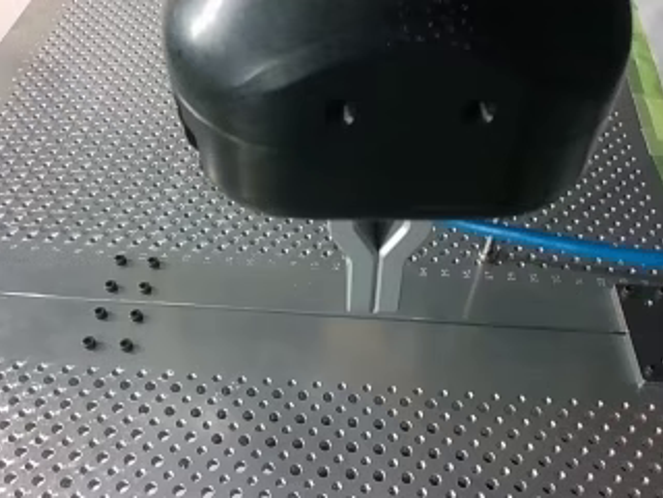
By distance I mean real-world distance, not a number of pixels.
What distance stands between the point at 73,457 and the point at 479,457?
296 millimetres

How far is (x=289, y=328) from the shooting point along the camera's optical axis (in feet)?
1.741

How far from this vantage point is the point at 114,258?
0.576 meters

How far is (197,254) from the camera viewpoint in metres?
0.586

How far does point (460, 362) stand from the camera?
514 mm

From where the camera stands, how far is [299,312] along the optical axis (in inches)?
21.39

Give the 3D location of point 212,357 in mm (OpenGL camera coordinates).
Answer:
(-97, -89, -510)

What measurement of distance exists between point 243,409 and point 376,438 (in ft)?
0.339

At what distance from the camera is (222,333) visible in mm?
526

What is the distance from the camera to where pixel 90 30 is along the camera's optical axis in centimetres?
84.2

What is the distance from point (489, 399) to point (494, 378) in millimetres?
20

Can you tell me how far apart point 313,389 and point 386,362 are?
0.211 ft

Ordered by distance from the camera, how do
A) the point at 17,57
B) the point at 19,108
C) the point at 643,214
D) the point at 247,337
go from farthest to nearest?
the point at 17,57 → the point at 19,108 → the point at 643,214 → the point at 247,337

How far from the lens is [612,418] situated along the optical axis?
0.485 metres

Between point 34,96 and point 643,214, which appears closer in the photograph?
point 643,214

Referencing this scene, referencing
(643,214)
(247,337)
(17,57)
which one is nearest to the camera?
(247,337)

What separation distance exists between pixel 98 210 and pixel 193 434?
0.265 meters

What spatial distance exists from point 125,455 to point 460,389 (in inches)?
10.19

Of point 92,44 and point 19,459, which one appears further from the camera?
point 92,44

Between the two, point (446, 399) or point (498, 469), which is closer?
point (498, 469)

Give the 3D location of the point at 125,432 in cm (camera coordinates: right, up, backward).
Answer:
(-15.3, -13.7, -46.5)

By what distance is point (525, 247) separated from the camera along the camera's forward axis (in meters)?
0.600

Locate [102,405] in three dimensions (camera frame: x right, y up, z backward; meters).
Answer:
(-0.176, -0.120, -0.479)
